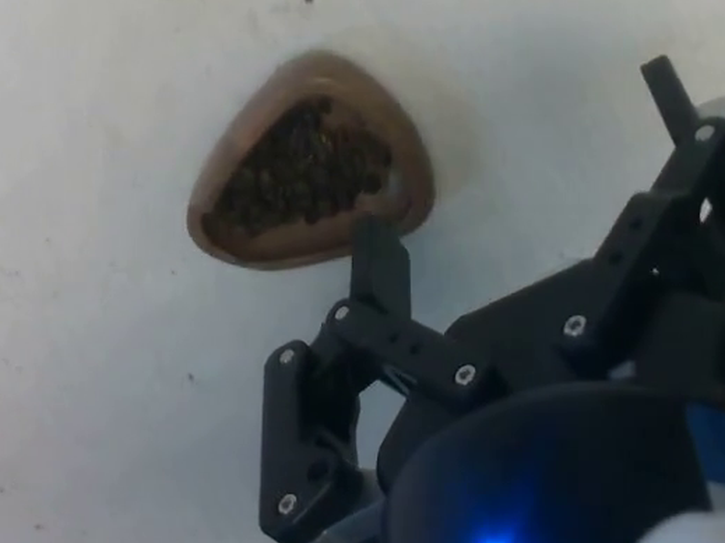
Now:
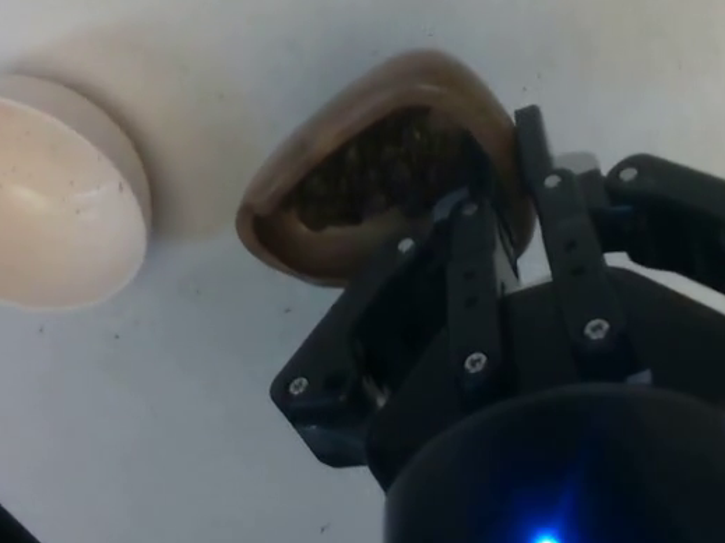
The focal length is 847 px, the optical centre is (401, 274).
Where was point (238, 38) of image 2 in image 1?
out of view
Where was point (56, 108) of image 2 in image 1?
out of view
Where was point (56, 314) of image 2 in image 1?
out of view
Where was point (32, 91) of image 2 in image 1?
out of view
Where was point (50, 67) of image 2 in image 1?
out of view
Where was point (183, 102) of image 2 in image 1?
out of view
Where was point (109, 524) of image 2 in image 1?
out of view
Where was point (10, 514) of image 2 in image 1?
out of view
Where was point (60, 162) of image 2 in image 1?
out of view
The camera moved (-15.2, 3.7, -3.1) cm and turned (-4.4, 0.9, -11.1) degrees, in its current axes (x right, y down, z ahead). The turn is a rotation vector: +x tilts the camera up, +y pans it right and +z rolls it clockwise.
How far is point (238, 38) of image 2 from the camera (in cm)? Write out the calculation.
Match in image 1: out of view, so can't triangulate
Depth ≈ 37.7 cm
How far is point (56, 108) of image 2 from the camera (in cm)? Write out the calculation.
Match in image 1: out of view, so can't triangulate
Depth ≈ 35.5 cm
